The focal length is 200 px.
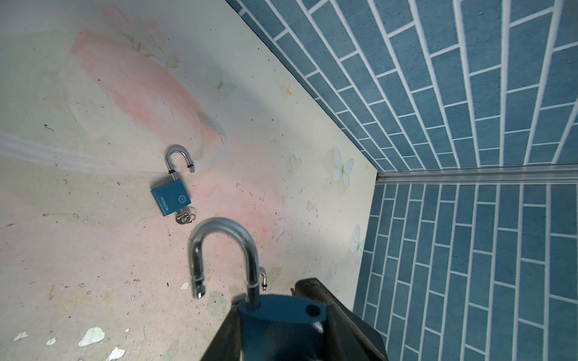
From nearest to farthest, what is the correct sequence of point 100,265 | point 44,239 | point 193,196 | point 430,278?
point 44,239 < point 100,265 < point 193,196 < point 430,278

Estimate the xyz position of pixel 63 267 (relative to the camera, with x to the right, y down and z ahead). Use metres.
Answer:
(-0.225, 0.067, 0.209)

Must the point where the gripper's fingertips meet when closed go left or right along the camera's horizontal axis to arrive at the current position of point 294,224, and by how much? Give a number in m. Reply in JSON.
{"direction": "right", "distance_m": 0.029}

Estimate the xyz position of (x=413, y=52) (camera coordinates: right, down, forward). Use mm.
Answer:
(208, -212, 318)

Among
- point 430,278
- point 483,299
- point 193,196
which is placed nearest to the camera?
point 193,196

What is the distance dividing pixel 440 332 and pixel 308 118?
0.62m

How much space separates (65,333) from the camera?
0.21 m

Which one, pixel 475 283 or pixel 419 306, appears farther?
pixel 419 306

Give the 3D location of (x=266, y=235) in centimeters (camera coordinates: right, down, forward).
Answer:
(-2.8, 6.9, 38.7)

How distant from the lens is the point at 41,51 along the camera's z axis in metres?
0.19

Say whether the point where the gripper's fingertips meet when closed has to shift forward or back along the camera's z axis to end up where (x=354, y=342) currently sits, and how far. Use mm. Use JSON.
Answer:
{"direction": "back", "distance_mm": 26}

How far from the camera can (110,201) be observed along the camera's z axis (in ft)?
0.76

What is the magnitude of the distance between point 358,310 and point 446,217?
391 mm

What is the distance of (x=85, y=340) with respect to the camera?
222 mm

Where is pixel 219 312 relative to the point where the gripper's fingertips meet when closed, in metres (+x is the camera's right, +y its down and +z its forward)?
(-0.099, 0.124, 0.236)

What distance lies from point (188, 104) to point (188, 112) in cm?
1.0

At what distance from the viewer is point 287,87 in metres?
0.41

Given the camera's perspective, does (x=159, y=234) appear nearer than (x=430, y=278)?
Yes

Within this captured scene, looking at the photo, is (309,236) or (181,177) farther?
(309,236)

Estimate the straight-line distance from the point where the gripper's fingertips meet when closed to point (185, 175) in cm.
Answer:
24.7

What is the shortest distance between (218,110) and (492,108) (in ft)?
1.60

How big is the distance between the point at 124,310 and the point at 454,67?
22.36 inches

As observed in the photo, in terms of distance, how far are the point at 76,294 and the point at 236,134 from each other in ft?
0.88

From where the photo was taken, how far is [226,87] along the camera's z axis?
321 mm

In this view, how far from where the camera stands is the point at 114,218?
0.771ft

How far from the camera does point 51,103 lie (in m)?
0.20

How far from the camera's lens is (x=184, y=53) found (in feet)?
0.91
